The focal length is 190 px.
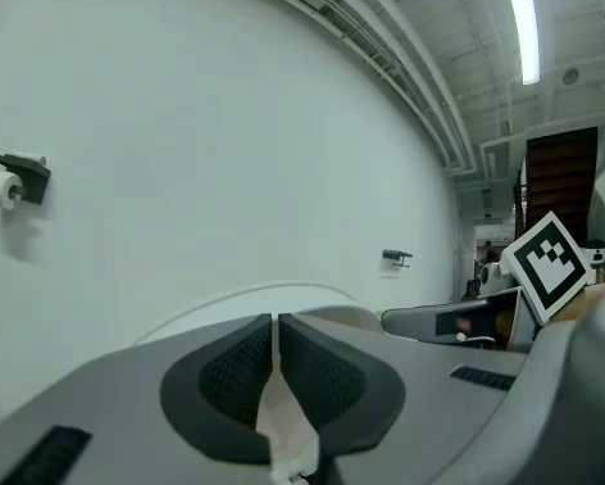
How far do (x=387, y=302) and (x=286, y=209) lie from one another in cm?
102.2

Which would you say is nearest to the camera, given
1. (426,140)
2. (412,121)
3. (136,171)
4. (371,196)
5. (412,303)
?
(136,171)

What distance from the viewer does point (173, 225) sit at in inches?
19.35

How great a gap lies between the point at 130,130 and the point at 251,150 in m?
0.415

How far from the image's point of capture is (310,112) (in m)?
0.834

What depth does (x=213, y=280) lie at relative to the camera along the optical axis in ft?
1.883

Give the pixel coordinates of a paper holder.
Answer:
(10,186)

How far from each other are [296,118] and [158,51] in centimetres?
63.3

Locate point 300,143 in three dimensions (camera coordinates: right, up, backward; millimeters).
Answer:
(-1, 436, -791)

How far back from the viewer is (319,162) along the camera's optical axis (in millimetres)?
867

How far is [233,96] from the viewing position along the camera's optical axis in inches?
22.95

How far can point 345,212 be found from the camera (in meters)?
0.986

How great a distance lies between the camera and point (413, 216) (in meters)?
1.615

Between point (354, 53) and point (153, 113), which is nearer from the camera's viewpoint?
point (153, 113)

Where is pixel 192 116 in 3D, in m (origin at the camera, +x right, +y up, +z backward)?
(-0.355, 0.415, -0.497)

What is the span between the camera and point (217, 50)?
51.5 centimetres

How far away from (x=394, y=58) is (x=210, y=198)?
71.03 inches

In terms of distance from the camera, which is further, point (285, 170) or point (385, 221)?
point (385, 221)
